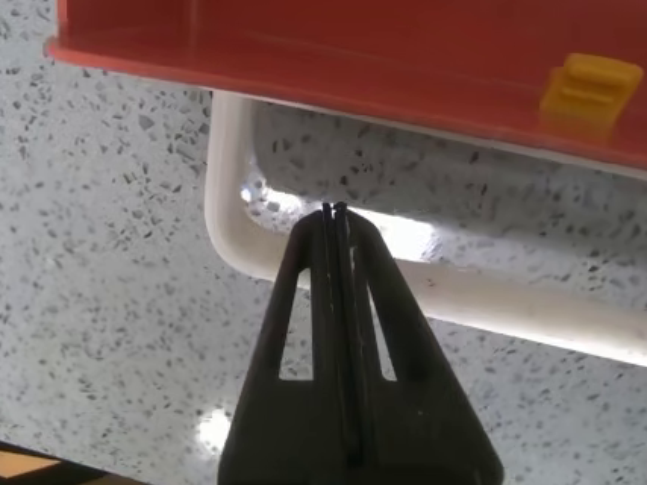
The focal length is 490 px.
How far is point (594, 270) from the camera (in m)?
0.155
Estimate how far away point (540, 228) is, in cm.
15.1
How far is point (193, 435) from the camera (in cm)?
21.4
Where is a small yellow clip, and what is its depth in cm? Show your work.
Position in the image: (591, 93)
Opposite edges: (547, 82), (621, 109)
Span in the image = √((621 - 547)² + (109 - 82)²) = 79 px
True span ≈ 1.8 cm
Depth = focal length × true span / span in the image = 490 × 1.8 / 79 = 11.2 cm
